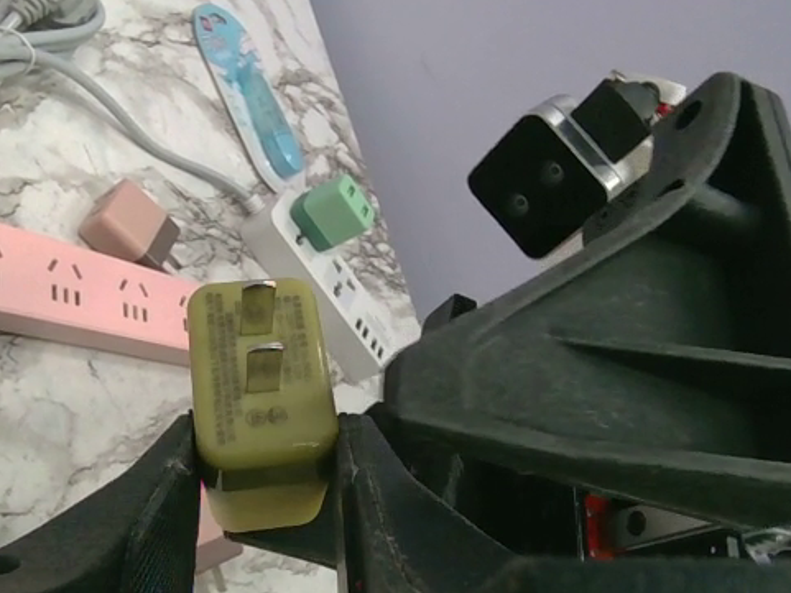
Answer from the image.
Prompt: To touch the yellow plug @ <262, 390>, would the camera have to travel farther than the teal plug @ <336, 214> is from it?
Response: No

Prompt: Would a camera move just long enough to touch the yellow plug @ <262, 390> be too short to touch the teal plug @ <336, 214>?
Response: Yes

